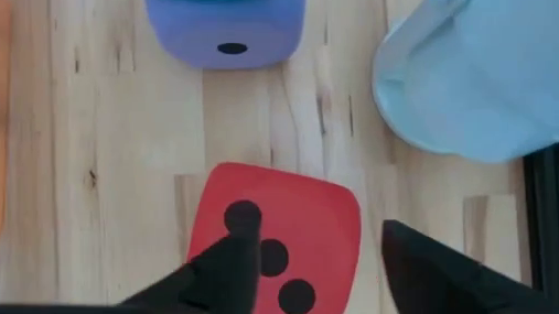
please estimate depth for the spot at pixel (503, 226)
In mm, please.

253

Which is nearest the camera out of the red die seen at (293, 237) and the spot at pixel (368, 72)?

red die seen at (293, 237)

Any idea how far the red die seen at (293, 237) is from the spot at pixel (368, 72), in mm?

147

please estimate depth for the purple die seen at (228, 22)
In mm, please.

179

